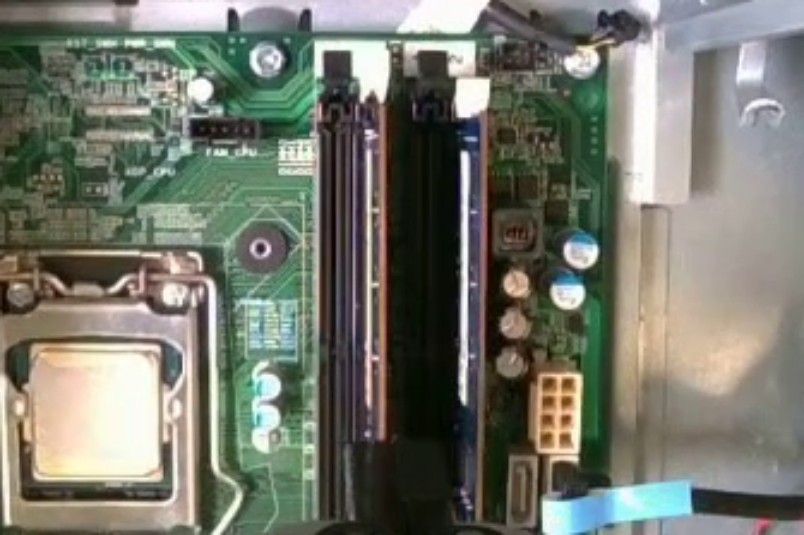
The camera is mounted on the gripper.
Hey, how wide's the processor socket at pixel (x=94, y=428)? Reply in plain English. A grasp on the processor socket at pixel (x=94, y=428) requires a jaw opening of about 1.2 inches.
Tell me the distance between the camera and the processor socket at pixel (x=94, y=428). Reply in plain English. The picture puts the processor socket at pixel (x=94, y=428) at a depth of 8.6 inches.
